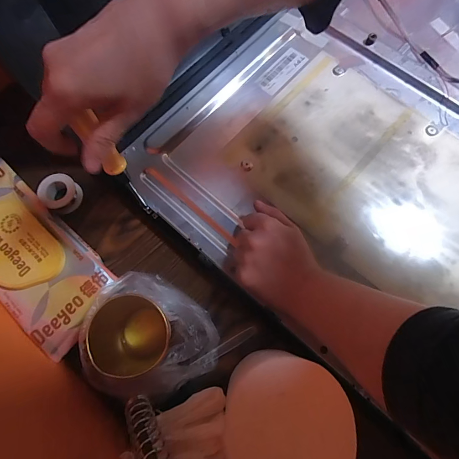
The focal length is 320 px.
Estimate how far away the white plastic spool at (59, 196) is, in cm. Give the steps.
Edges: (36, 193), (83, 193)
Real size ≈ 5.6 cm
Size in the image = 83 - 36 = 47 px
Distance = focal length · real size / size in the image = 320 · 5.6 / 47 = 38.1 cm
